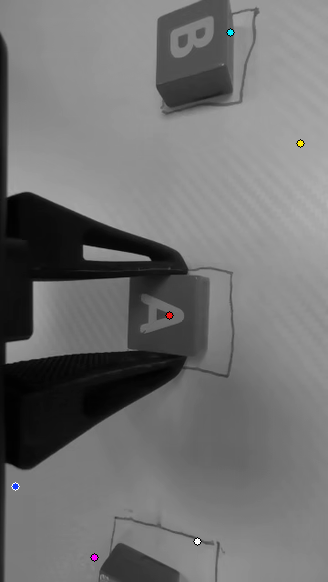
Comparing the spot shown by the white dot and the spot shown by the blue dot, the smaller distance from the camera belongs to the spot shown by the white dot.
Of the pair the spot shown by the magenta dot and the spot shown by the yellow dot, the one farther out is the spot shown by the magenta dot.
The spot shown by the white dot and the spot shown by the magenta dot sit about 5 cm from each other.
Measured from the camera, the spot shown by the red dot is 11 cm away.
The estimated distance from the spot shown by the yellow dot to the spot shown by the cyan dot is 5 cm.
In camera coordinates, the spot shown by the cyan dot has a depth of 12 cm.
